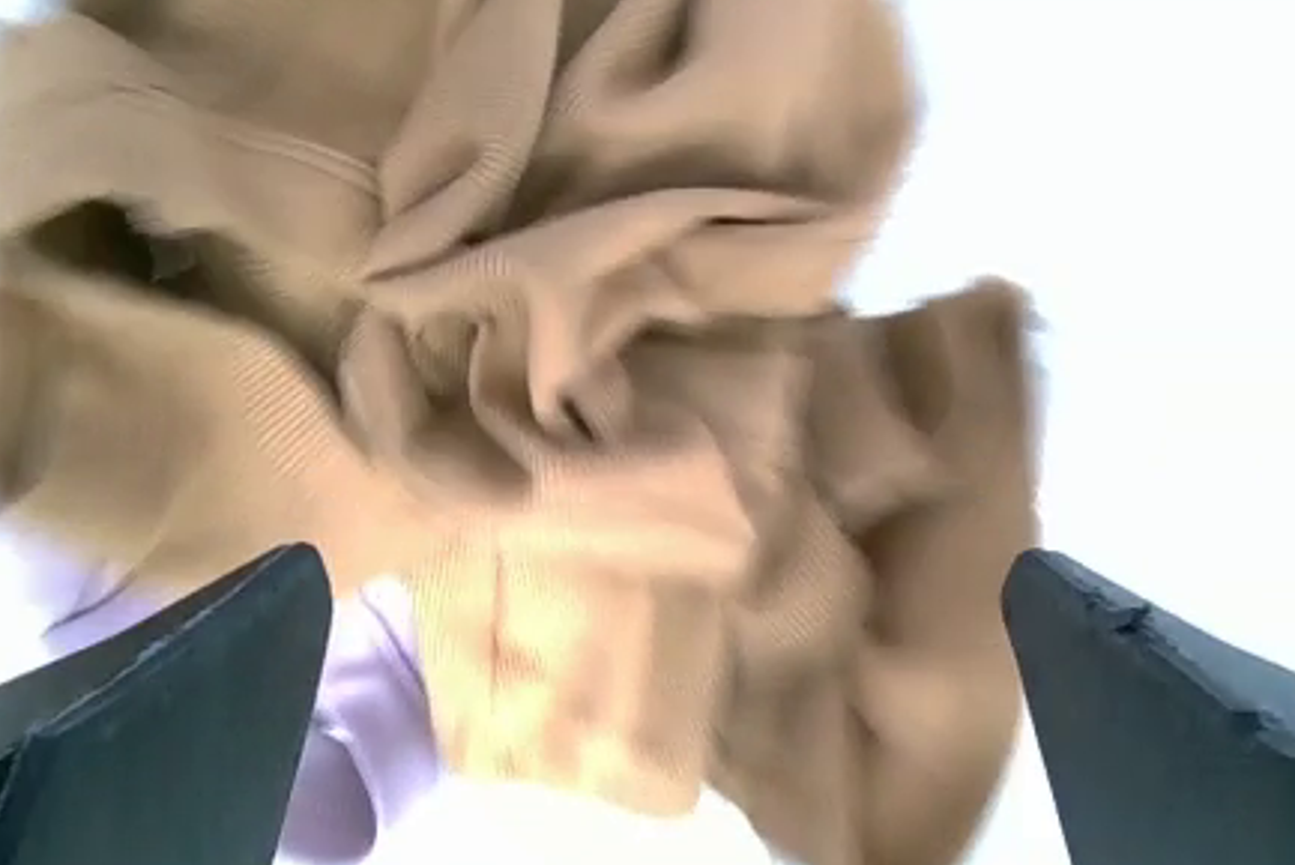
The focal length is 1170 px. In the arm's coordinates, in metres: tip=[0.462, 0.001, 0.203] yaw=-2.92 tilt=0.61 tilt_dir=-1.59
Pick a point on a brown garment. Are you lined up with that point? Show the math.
Brown garment: at (438, 160)
Where the gripper would land if lowered vertically: (603, 381)
Error right in the picture ≈ -0.032 m
Error up in the picture ≈ 0.045 m
Picture right, in the arm's axes = (cos(yaw), sin(yaw)) = (cos(-2.92), sin(-2.92)) = (-0.976, -0.220)
Picture up, in the arm's axes = (-sin(yaw), cos(yaw)) = (0.220, -0.976)
Move = error right × picture right + error up × picture up = -0.032 × (-0.976, -0.220) + 0.045 × (0.220, -0.976) = (0.041, -0.037) m
New position = tip + move = (0.462, 0.001) + (0.041, -0.037) = (0.503, -0.036) m
Length of the move = √(0.041² + (-0.037)²) = 0.055 m
Lined up (within 0.02 m)? 0.055 ≥ 0.02, so no
